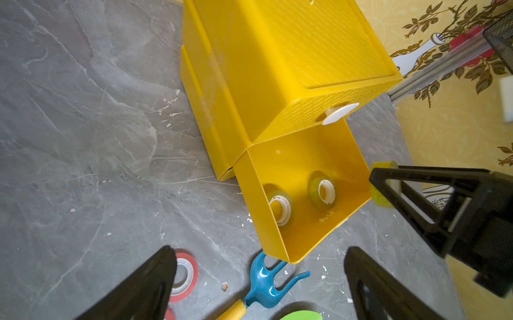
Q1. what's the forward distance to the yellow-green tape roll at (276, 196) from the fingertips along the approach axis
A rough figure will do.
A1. approximately 13 centimeters

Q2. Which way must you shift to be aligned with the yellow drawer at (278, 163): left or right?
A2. right

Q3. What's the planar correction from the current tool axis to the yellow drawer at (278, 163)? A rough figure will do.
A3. right by 3 centimeters / down by 5 centimeters

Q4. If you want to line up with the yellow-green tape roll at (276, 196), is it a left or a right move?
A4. right

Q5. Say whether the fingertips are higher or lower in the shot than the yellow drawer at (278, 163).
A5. lower

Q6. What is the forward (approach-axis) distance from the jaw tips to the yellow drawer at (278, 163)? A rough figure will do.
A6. approximately 18 centimeters

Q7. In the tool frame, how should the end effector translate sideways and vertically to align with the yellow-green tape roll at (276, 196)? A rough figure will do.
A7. right by 3 centimeters / down by 7 centimeters

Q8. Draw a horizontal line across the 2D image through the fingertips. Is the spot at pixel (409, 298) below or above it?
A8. below

